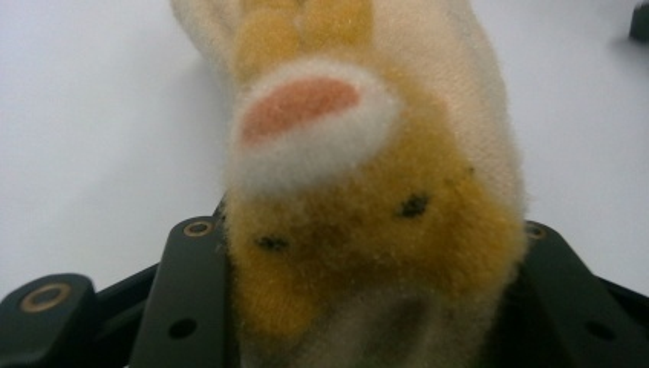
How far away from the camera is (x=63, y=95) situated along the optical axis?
0.424ft

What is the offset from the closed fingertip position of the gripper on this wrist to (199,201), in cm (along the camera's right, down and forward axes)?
(-5.6, 0.0, 1.0)

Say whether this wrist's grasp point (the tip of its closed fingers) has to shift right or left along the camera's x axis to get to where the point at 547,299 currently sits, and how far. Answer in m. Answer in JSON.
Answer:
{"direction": "right", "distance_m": 0.029}

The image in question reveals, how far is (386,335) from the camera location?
72mm

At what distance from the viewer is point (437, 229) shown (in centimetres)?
6.4

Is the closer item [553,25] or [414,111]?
[414,111]

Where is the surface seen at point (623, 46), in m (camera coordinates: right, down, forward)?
(0.151, -0.069, 0.166)

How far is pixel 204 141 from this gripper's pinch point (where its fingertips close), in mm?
64

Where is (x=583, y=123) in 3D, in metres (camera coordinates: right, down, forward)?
(0.119, -0.027, 0.150)

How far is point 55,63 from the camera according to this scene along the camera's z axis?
0.436ft

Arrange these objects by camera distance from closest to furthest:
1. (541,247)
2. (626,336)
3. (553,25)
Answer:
(626,336), (541,247), (553,25)

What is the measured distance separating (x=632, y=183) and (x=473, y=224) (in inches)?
5.32

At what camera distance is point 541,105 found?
0.493ft

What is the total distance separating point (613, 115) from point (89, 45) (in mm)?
234

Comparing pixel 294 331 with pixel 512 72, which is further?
pixel 512 72

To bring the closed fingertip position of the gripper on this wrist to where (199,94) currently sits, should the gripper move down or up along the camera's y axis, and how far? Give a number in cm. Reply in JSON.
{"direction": "up", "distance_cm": 4.3}

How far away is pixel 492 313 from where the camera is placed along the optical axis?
0.217 feet

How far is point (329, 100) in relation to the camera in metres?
0.061

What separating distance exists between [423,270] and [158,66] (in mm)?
131

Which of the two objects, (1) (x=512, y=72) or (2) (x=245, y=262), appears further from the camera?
(1) (x=512, y=72)

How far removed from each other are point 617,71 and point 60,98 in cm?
25.0

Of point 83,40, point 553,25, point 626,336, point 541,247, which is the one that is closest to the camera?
point 626,336

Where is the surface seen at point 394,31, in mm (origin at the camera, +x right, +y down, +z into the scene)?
(15, -32, 70)

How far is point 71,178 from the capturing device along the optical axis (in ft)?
0.395

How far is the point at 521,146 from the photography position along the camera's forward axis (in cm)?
14.3

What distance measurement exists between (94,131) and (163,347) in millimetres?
110
